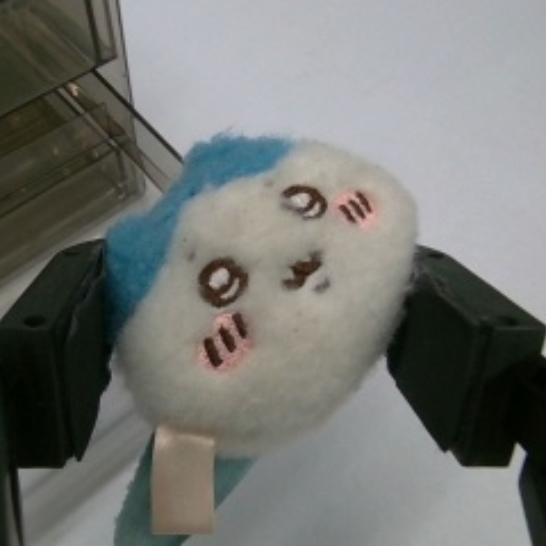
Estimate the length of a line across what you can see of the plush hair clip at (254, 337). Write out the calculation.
Physical size: about 4.3 cm
Edge pixels: (114, 342), (390, 333)
Apparent size = sqrt((390 - 114)^2 + (342 - 333)^2) = 276 px
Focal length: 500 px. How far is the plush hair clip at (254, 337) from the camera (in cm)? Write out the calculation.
Depth = focal length * physical size / apparent size = 500 * 4.3 / 276 = 7.8 cm
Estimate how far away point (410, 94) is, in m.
0.256
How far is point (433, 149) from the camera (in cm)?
23.9
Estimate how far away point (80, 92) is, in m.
0.161
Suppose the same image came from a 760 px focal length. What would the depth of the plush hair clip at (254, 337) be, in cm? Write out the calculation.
Depth = focal length * physical size / apparent size = 760 * 4.3 / 276 = 11.8 cm
